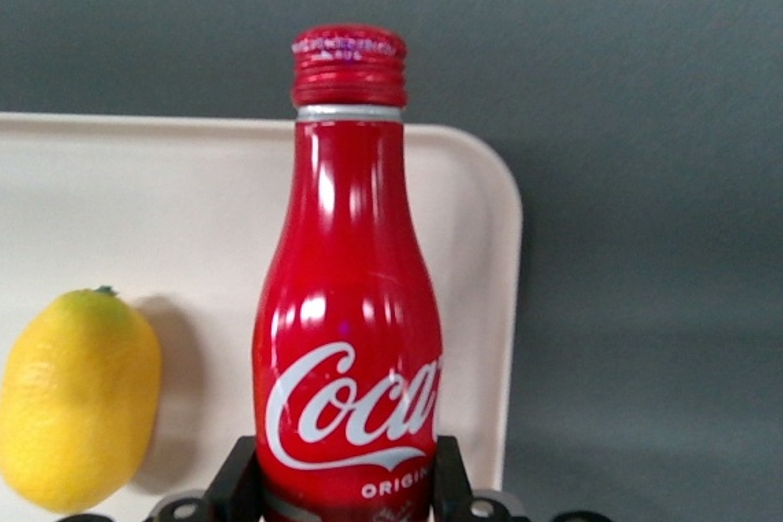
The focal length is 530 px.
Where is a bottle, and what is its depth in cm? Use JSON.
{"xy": [347, 325], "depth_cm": 11.1}
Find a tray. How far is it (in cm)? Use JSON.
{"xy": [155, 208], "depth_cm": 22.1}
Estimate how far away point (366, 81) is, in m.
0.110
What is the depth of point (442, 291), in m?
0.207
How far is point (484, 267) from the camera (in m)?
0.205
